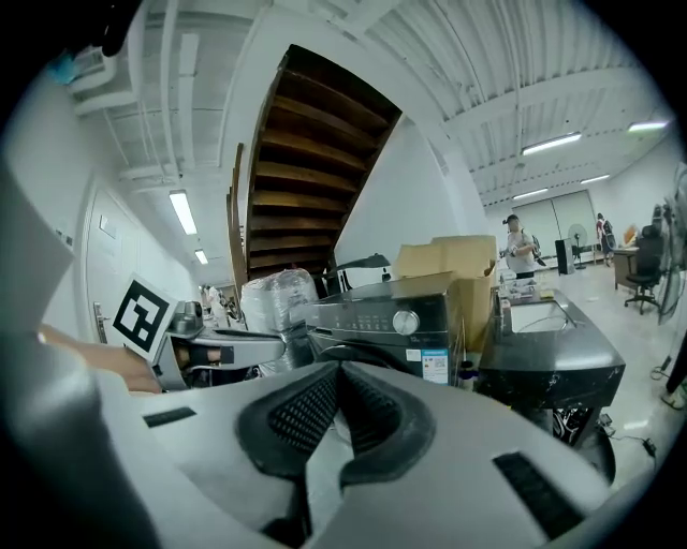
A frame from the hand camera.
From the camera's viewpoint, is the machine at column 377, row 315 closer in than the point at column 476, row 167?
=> yes
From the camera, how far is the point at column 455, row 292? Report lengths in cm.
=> 50.9 cm
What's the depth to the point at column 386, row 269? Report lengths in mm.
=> 1575 mm
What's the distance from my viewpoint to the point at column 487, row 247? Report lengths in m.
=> 0.705 m
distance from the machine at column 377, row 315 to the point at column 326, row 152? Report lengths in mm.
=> 1567 mm
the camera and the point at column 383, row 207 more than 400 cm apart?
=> no
